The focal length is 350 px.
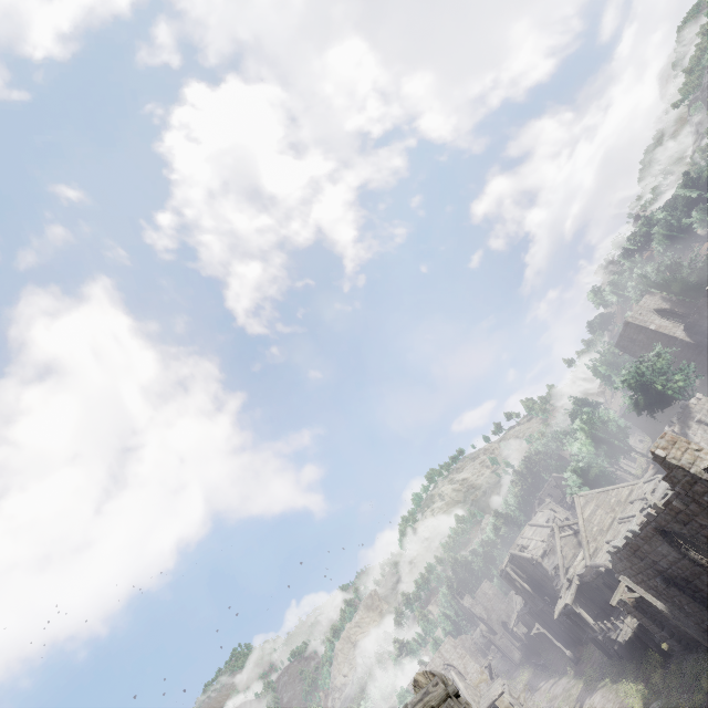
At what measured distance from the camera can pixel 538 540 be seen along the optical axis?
44438mm

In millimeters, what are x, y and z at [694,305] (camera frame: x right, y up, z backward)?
(35344, 5000, -36781)

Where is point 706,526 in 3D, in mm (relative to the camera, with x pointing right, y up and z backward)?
(13833, -6754, -13898)

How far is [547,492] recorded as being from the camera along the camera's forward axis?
67062 millimetres

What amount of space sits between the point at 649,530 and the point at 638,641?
1408cm

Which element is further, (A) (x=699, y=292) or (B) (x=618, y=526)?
(A) (x=699, y=292)

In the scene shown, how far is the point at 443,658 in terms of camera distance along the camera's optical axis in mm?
46469

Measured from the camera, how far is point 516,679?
56.2 metres

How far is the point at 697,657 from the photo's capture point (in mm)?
18359

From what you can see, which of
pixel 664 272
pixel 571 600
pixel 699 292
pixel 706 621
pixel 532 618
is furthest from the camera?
pixel 532 618

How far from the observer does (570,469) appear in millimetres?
41969

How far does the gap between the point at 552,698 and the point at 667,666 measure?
27.0 m

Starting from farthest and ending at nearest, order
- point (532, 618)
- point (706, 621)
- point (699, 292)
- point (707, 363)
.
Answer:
point (532, 618) > point (699, 292) > point (707, 363) > point (706, 621)

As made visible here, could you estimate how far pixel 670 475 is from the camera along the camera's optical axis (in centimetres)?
1330

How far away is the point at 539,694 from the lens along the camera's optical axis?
43969 mm

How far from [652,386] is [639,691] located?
2227 cm

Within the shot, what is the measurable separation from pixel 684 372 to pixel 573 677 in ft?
111

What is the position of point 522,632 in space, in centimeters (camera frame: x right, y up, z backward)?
(2935, -4841, -6159)

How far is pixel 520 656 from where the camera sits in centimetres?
6288

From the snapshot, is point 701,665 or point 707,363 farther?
point 707,363

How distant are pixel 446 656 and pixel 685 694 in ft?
123

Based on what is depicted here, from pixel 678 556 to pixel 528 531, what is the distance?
3612 cm

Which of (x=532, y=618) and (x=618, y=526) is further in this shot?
(x=532, y=618)
